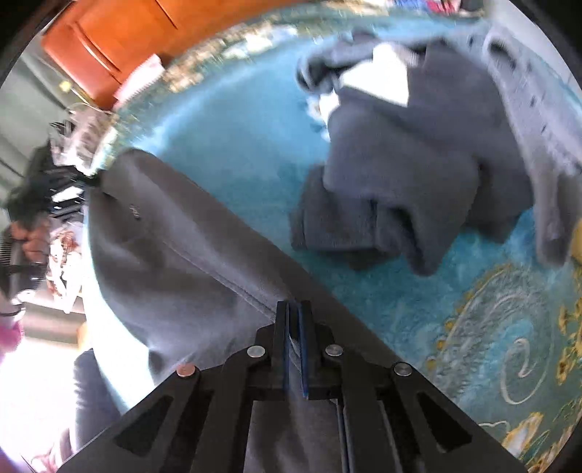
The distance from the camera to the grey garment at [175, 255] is 20 cm.
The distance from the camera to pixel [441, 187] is 9 cm.
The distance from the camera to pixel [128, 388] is 20 cm.
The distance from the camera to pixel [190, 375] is 6 cm.
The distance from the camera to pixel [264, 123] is 25 cm.
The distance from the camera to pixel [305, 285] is 15 cm.
